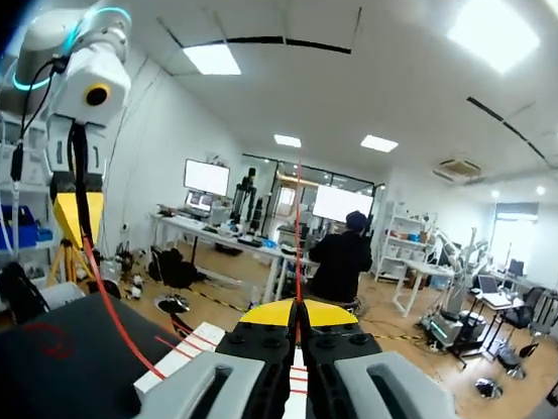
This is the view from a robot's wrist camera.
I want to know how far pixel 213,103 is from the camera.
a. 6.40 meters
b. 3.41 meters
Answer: b.
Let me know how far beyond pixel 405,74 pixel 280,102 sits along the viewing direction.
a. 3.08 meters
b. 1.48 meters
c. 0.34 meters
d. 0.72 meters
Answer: b.
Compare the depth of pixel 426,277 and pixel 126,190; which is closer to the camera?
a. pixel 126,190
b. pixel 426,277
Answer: a.
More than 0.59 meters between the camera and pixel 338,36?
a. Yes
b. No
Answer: a.
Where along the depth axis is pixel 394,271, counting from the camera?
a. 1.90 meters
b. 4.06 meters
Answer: b.
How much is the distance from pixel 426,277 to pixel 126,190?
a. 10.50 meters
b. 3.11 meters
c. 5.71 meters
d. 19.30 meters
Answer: c.
